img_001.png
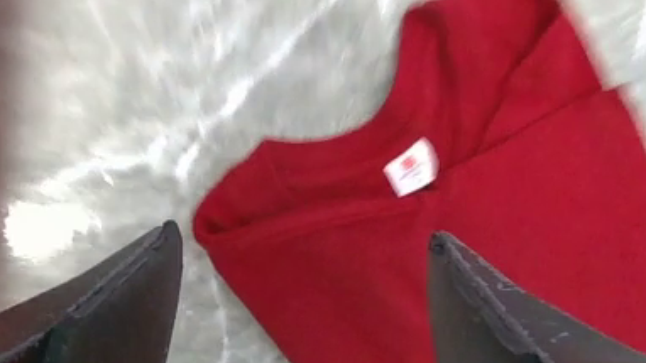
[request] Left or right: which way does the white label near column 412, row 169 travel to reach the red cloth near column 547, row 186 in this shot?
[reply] right
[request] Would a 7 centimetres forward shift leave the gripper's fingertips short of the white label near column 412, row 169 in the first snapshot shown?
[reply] yep
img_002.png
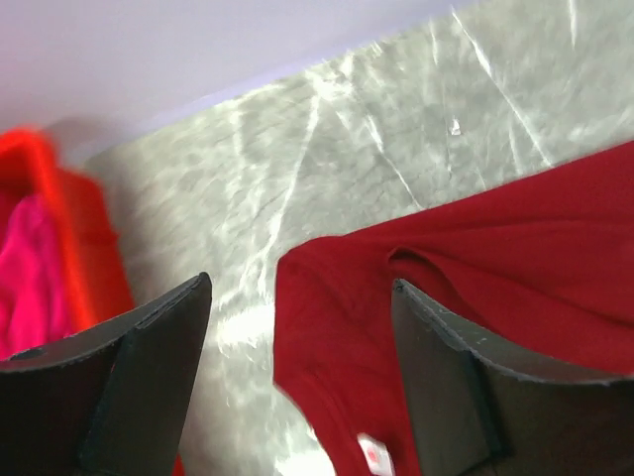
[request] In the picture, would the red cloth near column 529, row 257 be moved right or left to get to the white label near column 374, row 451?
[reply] left
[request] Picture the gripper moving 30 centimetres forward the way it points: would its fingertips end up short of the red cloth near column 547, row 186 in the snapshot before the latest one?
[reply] nope
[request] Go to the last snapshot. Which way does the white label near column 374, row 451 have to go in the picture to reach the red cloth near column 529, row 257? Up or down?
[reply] up
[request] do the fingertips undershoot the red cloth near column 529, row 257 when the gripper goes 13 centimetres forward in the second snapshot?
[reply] nope
